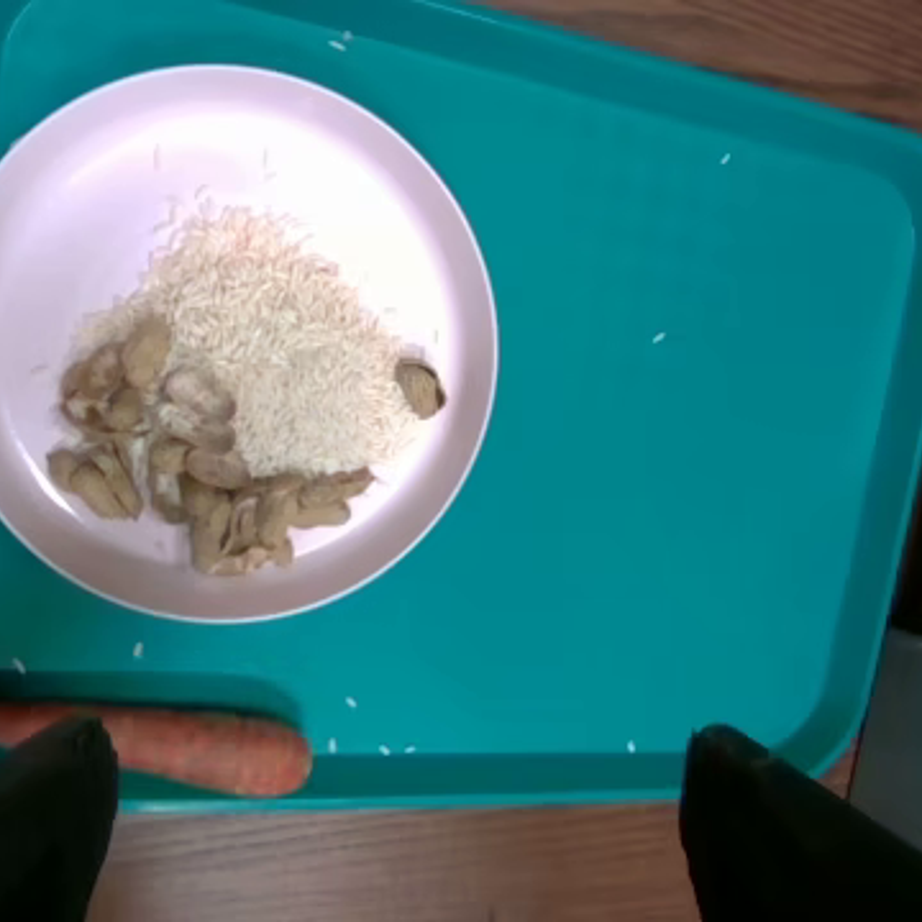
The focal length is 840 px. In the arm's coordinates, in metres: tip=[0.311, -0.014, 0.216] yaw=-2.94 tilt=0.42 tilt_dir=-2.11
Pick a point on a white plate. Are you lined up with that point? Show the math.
White plate: at (226, 137)
Going straight down, the gripper lands at: (230, 477)
Gap right in the image ≈ 0.002 m
Gap up in the image ≈ 0.115 m
Image right, in the arm's axes = (cos(yaw), sin(yaw)) = (cos(-2.94), sin(-2.94)) = (-0.980, -0.200)
Image up, in the arm's axes = (-sin(yaw), cos(yaw)) = (0.200, -0.980)
Move = gap right × image right + gap up × image up = 0.002 × (-0.980, -0.200) + 0.115 × (0.200, -0.980) = (0.021, -0.113) m
New position = tip + move = (0.311, -0.014) + (0.021, -0.113) = (0.332, -0.127) m
Length of the move = √(0.021² + (-0.113)²) = 0.115 m
Lined up (within 0.02 m)? 0.115 ≥ 0.02, so no
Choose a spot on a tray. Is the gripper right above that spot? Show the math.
Tray: at (636, 598)
Going straight down, the gripper lands at: (230, 477)
Gap right in the image ≈ 0.175 m
Gap up in the image ≈ -0.064 m
Image right, in the arm's axes = (cos(yaw), sin(yaw)) = (cos(-2.94), sin(-2.94)) = (-0.980, -0.200)
Image up, in the arm's axes = (-sin(yaw), cos(yaw)) = (0.200, -0.980)
Move = gap right × image right + gap up × image up = 0.175 × (-0.980, -0.200) + (-0.064) × (0.200, -0.980) = (-0.184, 0.028) m
New position = tip + move = (0.311, -0.014) + (-0.184, 0.028) = (0.127, 0.014) m
Length of the move = √((-0.184)² + 0.028²) = 0.186 m
Lined up (within 0.02 m)? 0.186 ≥ 0.02, so no
